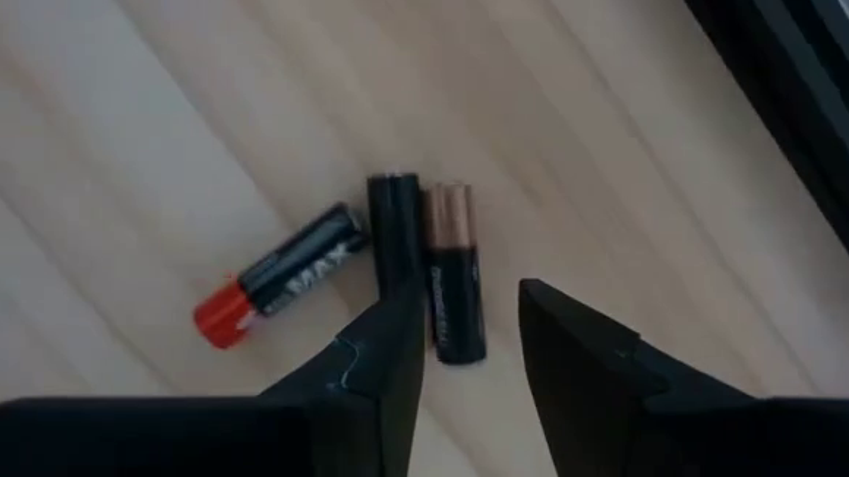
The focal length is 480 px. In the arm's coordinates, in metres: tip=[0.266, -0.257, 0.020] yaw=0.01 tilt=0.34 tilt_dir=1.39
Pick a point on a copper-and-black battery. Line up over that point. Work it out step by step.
Copper-and-black battery: at (453, 271)
Where the gripper would land: (458, 285)
Error right in the picture: about -0.002 m
Error up in the picture: about 0.004 m
Picture right, in the arm's axes = (cos(yaw), sin(yaw)) = (cos(0.01), sin(0.01)) = (1.000, 0.010)
Picture up, in the arm's axes = (-sin(yaw), cos(yaw)) = (-0.010, 1.000)
Move = error right * picture right + error up * picture up = -0.002 * (1.000, 0.010) + 0.004 * (-0.010, 1.000) = (-0.002, 0.004) m
Target = tip + move = (0.266, -0.257) + (-0.002, 0.004) = (0.264, -0.253) m
Length of the move = sqrt((-0.002)^2 + 0.004^2) = 0.004 m
Lined up before the move (within 0.02 m)? 0.004 < 0.02, so yes
